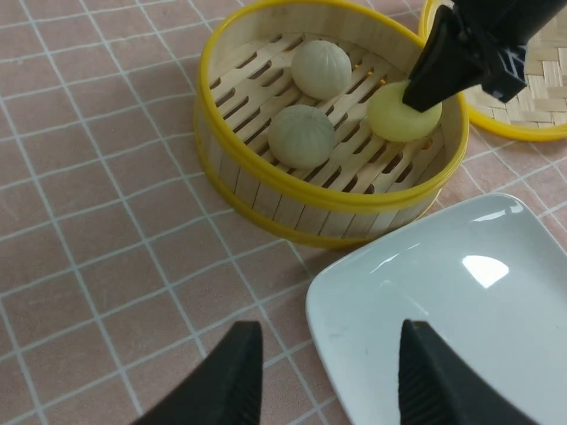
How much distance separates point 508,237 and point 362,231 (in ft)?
0.48

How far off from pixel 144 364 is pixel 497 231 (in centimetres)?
30.1

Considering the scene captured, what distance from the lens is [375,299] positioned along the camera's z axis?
0.39 metres

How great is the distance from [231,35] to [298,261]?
0.20m

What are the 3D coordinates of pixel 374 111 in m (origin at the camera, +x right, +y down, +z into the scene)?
(0.076, -0.084, 0.439)

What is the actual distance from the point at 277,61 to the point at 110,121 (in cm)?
14.9

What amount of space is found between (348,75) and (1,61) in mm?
282

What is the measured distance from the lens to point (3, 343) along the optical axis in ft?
1.10

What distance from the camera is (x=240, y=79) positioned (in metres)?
0.45

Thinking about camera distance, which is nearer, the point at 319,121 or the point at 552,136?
the point at 319,121

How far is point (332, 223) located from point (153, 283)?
131 millimetres

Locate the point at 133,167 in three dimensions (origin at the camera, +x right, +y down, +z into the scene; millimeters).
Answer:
(-115, -34, 416)

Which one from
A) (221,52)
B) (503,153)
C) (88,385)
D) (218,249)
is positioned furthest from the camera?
(503,153)

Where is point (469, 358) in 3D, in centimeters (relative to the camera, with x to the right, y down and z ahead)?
(13.7, 10.8, 38.5)

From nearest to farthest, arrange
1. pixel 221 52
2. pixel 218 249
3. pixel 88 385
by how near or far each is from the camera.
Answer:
pixel 88 385 → pixel 218 249 → pixel 221 52

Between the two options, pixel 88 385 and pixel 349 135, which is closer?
pixel 88 385

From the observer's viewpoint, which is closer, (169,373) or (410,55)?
(169,373)

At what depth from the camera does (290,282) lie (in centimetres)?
39.2

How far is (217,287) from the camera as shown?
0.38 m

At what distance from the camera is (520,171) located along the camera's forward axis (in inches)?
19.80

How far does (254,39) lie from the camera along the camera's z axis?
1.553 ft

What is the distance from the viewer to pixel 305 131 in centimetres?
39.7

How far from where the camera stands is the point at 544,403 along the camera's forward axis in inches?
14.93
